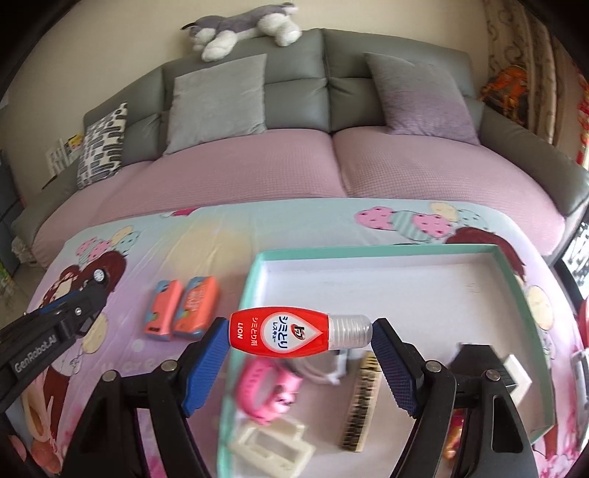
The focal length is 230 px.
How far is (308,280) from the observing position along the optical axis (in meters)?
0.235

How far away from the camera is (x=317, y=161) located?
0.496 m

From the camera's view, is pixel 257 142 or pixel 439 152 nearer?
pixel 439 152

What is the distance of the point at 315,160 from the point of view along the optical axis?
497 mm

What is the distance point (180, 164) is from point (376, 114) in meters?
0.704

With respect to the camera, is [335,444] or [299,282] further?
[299,282]

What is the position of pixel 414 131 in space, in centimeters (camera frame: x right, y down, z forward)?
(38.3, -42.6, 58.9)

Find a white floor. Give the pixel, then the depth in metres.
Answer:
(451,300), 0.195 metres

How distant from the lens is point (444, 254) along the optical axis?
21.7 cm

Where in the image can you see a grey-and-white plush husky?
(242,28)

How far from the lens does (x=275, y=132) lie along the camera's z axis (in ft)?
2.296

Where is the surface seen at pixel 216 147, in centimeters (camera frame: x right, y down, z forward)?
(-25.7, -35.2, 61.5)

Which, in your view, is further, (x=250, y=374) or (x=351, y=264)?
(x=351, y=264)

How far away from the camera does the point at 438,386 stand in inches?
2.21

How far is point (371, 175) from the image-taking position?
1.421ft

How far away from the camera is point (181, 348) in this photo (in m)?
0.196

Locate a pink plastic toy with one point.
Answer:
(270, 387)

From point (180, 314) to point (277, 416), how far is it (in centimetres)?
14.3

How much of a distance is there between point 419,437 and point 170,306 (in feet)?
0.795

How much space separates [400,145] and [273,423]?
0.651 metres
